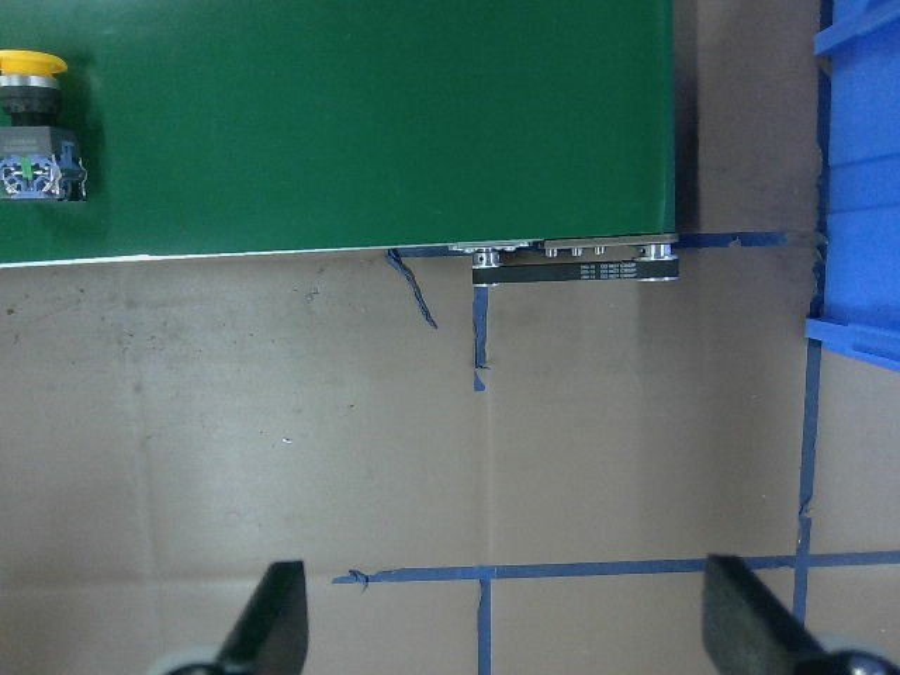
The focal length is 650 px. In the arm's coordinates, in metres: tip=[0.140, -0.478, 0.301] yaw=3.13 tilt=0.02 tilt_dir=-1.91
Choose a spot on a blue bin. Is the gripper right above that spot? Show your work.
Blue bin: at (858, 326)
Spot straight below the gripper: (469, 387)
Offset right in the picture ≈ 0.238 m
Offset up in the picture ≈ 0.043 m
Picture right, in the arm's axes = (cos(yaw), sin(yaw)) = (cos(3.13), sin(3.13)) = (-1.000, 0.012)
Picture up, in the arm's axes = (-sin(yaw), cos(yaw)) = (-0.012, -1.000)
Move = offset right * picture right + offset up * picture up = 0.238 * (-1.000, 0.012) + 0.043 * (-0.012, -1.000) = (-0.239, -0.040) m
Goal = tip + move = (0.140, -0.478) + (-0.239, -0.040) = (-0.099, -0.518) m
Length of the move = sqrt((-0.239)^2 + (-0.040)^2) = 0.242 m
Lined up (within 0.02 m)? 0.242 >= 0.02, so no
